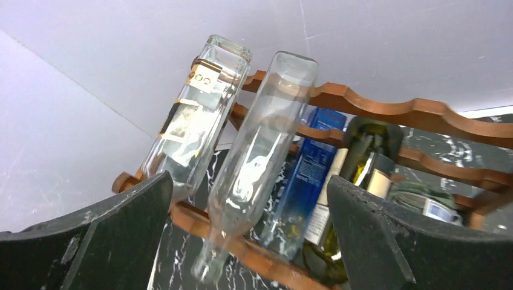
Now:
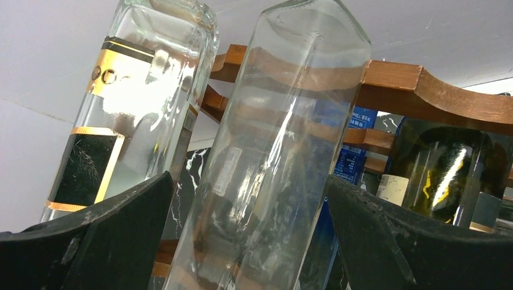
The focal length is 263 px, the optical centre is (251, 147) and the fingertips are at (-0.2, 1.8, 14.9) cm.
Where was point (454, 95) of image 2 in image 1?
[363, 101]
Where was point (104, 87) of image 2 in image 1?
[195, 82]
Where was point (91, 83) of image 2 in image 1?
[188, 79]
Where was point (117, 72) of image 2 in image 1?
[203, 75]
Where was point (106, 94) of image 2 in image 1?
[196, 85]
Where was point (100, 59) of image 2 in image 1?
[195, 68]
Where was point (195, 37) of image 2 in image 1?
[241, 64]
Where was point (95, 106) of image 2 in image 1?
[189, 90]
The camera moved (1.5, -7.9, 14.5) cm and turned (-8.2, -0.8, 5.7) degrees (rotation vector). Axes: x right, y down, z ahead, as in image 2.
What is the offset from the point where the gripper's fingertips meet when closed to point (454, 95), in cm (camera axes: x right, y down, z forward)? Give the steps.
Match in image 1: (363, 101)
Lens distortion: small
Corrected for the turn = (363, 101) rotated by (8.2, 0.8, -5.7) degrees = (365, 49)
Shift in x = 365 - 454 = -89 px
Pixels from centre = 365 - 251 = 114 px
Depth = (focal length × move right - pixels from centre × move ahead) / shift = (263 × 1.5 - 114 × 14.5) / (-89) = (394.5 - 1653) / (-89) = -1258.5 / (-89) = 14.1 cm
Right of the camera ≈ 11.1 cm
Down from the camera ≈ -2.9 cm
From the fingertips = (right, down, depth) - fingertips = (11.1, -2.9, 14.1) - (-0.2, 1.8, 14.9) = (11.3, -4.7, -0.8) cm
Between the fingers? no
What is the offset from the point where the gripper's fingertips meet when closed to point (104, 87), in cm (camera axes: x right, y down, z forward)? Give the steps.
Match in image 1: (195, 82)
Lens distortion: small
Corrected for the turn = (195, 82) rotated by (8.2, 0.8, -5.7) degrees = (188, 47)
Shift in x = 188 - 104 = 84 px
Pixels from centre = 188 - 251 = -63 px
Depth = (focal length × move right - pixels from centre × move ahead) / shift = (263 × 1.5 - (-63) × 14.5) / 84 = (394.5 - (-913.5)) / 84 = 1308 / 84 = 15.6 cm
Right of the camera ≈ -8.9 cm
Down from the camera ≈ -3.6 cm
From the fingertips = (right, down, depth) - fingertips = (-8.9, -3.6, 15.6) - (-0.2, 1.8, 14.9) = (-8.7, -5.4, 0.7) cm
Between the fingers? no
